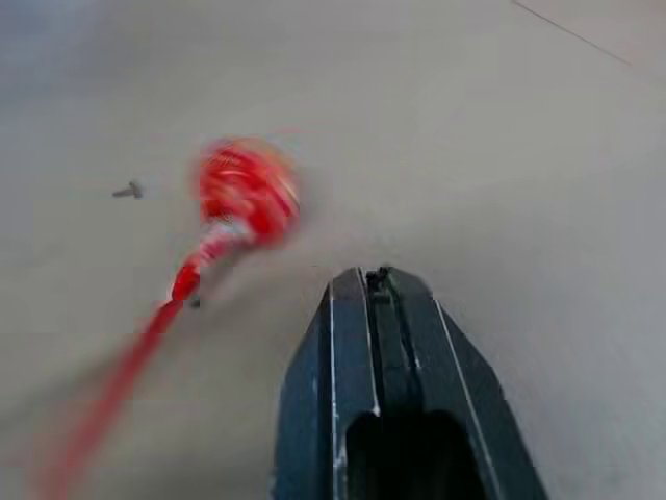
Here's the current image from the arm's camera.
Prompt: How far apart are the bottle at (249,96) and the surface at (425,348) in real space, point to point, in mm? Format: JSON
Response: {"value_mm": null}

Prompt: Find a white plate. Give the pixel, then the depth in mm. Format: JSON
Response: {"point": null, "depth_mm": null}

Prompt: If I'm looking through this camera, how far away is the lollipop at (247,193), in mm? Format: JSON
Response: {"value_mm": 112}

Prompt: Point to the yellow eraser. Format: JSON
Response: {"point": null}

